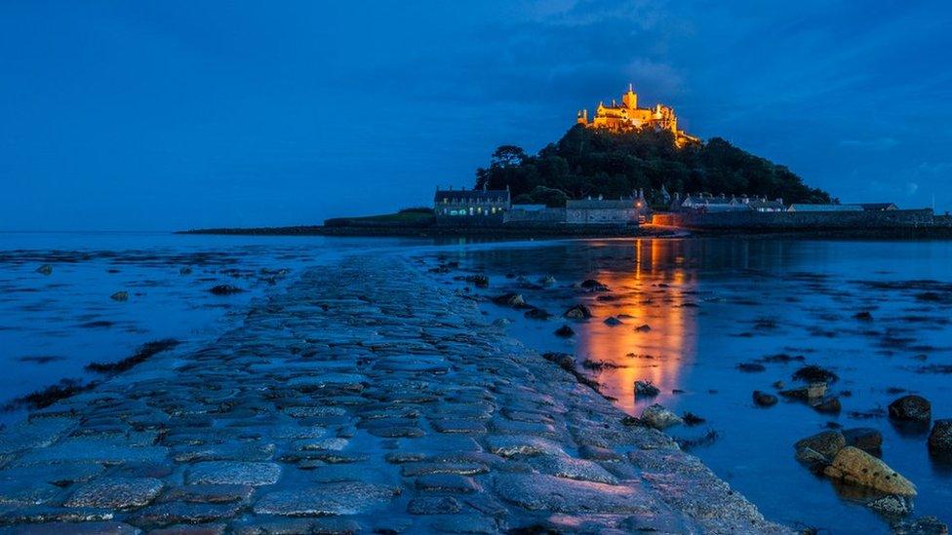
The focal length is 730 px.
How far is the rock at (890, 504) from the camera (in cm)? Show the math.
Endpoints: (866, 504), (913, 506)
Actual size ≈ 38.7 cm
Size in pixels = √((913 - 866)² + (506 - 504)²) = 47 px
Distance from the camera = focal length × actual size / size in pixels = 730 × 38.7 / 47 = 601.1 cm
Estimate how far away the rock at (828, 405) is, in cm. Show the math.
Endpoints: (811, 406), (841, 406)
Actual size ≈ 38.5 cm
Size in pixels = 841 - 811 = 30 px
Distance from the camera = focal length × actual size / size in pixels = 730 × 38.5 / 30 = 936.8 cm
